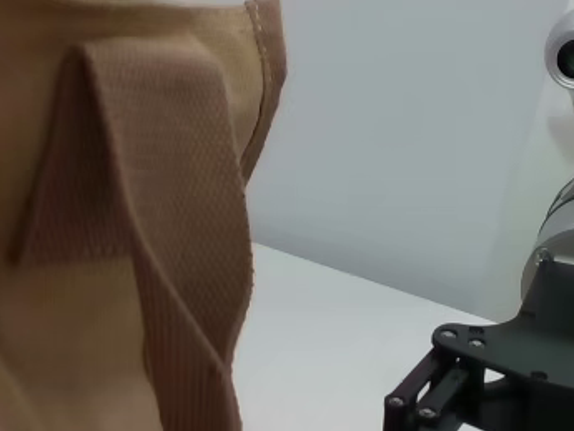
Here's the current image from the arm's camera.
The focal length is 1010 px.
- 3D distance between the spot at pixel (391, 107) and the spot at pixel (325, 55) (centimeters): 7.1
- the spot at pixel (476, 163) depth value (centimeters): 84.7
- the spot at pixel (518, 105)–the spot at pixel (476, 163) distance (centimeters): 5.9
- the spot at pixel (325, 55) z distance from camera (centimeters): 84.7
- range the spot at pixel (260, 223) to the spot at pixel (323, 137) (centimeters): 9.3
